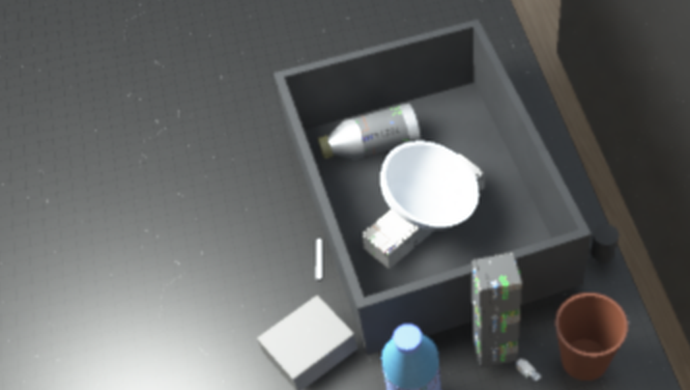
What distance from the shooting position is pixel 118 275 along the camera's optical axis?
1.385m

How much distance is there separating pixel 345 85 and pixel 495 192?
265 mm

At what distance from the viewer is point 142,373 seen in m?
1.291

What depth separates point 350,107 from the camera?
1.488 meters

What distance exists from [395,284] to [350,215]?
0.433 ft

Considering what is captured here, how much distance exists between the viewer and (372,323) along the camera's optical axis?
1.207 meters

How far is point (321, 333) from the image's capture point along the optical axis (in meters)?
1.248

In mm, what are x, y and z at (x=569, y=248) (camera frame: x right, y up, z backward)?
(276, -65, -1205)

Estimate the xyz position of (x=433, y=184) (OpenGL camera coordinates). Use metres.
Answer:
(0.121, 0.015, -1.356)

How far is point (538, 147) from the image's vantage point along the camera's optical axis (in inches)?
50.52

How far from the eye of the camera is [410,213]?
1.320 metres

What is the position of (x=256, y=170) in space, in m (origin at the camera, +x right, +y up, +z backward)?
(-0.124, 0.034, -1.467)

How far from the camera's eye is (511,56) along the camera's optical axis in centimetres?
154.8

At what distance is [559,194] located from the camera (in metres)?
1.240
